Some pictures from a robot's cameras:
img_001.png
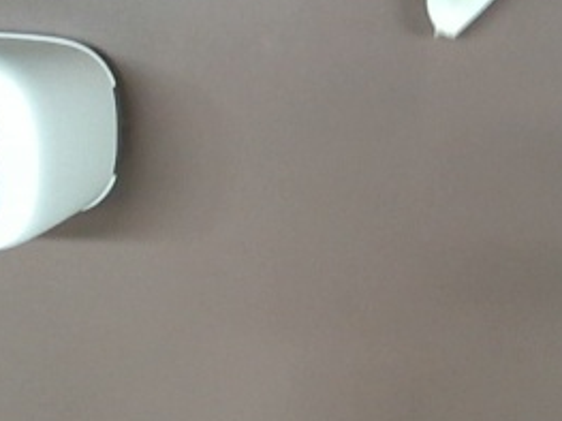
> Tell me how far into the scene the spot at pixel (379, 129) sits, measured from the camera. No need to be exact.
Its depth is about 25 inches.
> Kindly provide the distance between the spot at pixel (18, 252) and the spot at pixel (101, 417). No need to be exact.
That's roughly 6 inches.
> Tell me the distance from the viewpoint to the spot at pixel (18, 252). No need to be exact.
Somewhere near 27 inches.
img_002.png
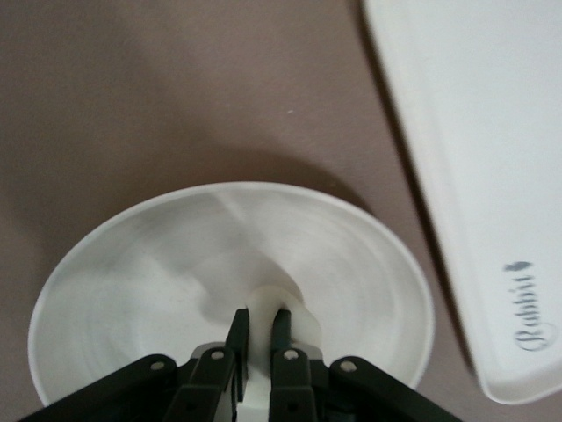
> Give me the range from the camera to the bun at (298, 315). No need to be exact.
Depth: 7 inches.
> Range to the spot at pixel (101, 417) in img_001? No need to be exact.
It's roughly 28 inches from the lens.
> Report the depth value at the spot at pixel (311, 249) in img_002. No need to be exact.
It's roughly 7 inches from the lens.
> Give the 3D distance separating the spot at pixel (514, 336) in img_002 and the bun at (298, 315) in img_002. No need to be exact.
It's about 6 inches.
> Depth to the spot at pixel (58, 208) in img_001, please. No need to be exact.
It's about 22 inches away.
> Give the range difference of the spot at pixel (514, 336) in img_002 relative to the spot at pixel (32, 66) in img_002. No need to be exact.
4 inches more distance.
